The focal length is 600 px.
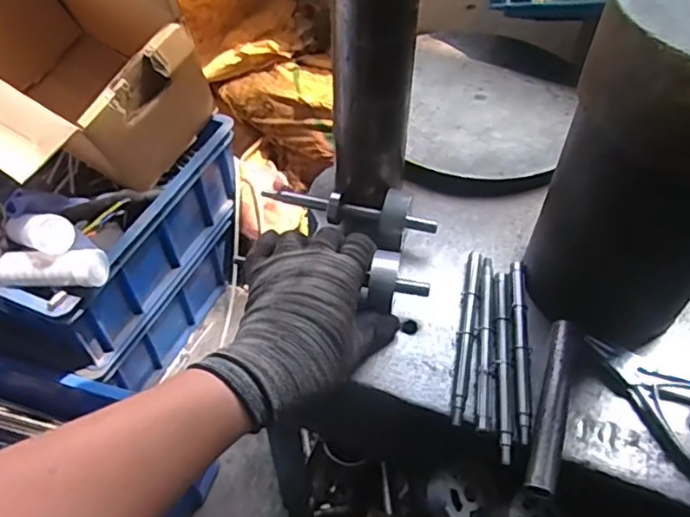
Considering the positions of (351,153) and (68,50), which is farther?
(68,50)

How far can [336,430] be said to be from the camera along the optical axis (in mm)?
860

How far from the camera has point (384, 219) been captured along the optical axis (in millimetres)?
520

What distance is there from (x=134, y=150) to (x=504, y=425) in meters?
0.609

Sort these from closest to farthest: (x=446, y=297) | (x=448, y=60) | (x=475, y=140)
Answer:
1. (x=446, y=297)
2. (x=475, y=140)
3. (x=448, y=60)

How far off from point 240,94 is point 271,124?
0.084 meters

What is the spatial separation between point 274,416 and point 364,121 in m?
0.253

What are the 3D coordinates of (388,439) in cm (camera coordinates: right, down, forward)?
(6.0, 25.0, 83.2)

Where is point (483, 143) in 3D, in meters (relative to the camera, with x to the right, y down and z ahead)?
(0.142, -0.119, 0.620)

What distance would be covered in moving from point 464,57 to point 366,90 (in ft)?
0.954

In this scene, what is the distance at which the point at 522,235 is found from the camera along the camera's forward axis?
56.3cm

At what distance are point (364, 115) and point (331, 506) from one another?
558mm

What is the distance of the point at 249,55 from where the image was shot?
106.2 cm

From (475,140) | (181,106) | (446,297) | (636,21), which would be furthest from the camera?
(181,106)

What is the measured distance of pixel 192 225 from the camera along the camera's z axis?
0.940 meters

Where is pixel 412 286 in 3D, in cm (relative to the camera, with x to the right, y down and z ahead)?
(5.5, 2.3, 48.9)

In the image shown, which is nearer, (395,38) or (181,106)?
(395,38)

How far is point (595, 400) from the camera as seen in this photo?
1.488 ft

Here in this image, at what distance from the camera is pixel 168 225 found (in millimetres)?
877

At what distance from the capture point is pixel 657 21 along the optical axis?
1.034ft

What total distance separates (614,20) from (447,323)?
257 mm

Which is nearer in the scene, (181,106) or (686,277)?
(686,277)

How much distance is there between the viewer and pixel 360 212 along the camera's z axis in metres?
0.545
